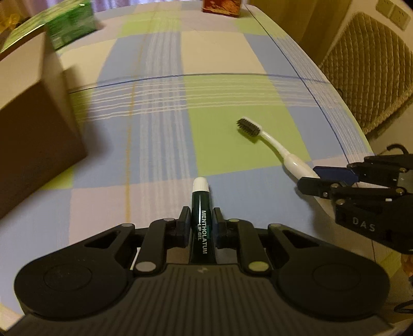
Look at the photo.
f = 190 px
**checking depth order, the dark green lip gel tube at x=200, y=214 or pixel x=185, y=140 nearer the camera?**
The dark green lip gel tube at x=200, y=214.

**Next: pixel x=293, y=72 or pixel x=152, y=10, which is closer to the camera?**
Pixel x=293, y=72.

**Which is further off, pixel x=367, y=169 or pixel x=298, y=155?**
Pixel x=298, y=155.

